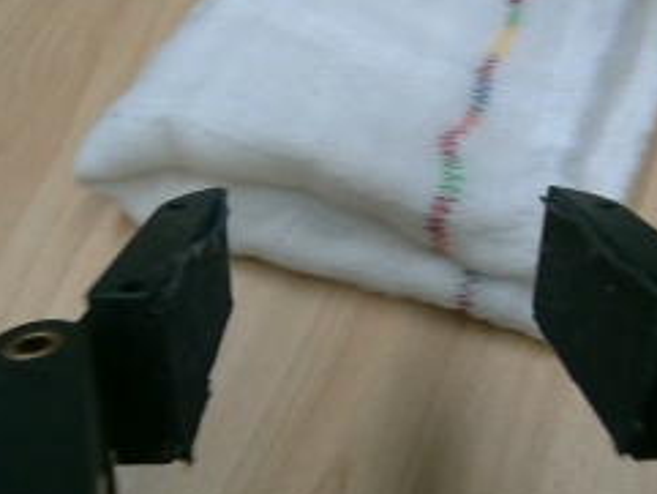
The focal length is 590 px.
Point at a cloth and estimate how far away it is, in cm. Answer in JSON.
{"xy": [413, 69], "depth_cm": 16.0}
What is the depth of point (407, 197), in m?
0.142
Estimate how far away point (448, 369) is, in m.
0.146
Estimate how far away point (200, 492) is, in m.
0.135
